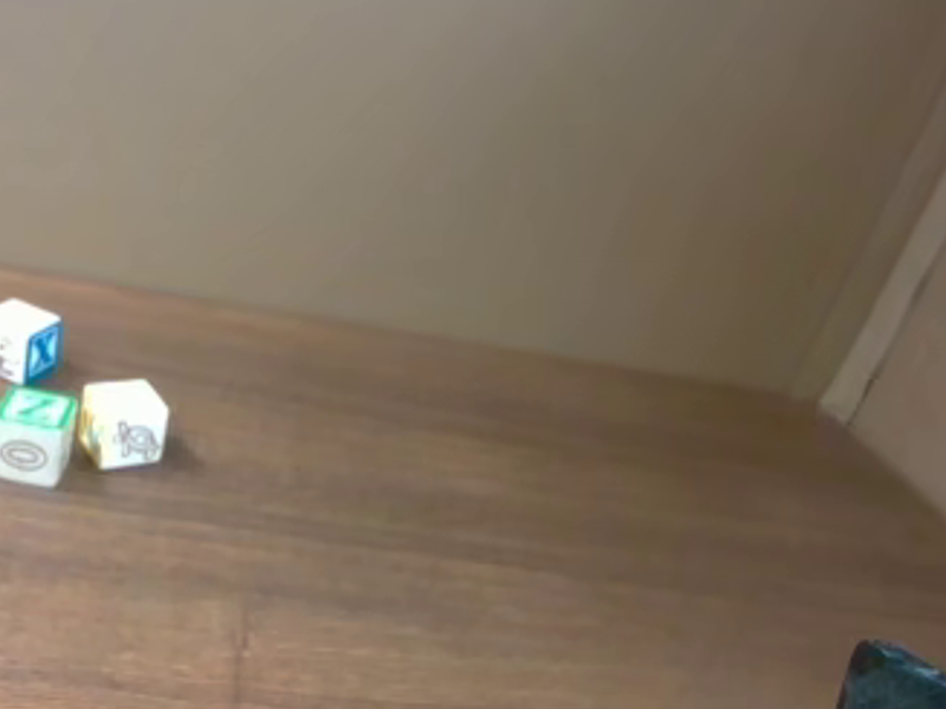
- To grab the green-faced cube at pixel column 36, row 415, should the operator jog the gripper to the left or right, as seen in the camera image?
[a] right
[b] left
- [b]
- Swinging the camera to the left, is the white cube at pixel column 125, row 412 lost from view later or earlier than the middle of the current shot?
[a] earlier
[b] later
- [b]
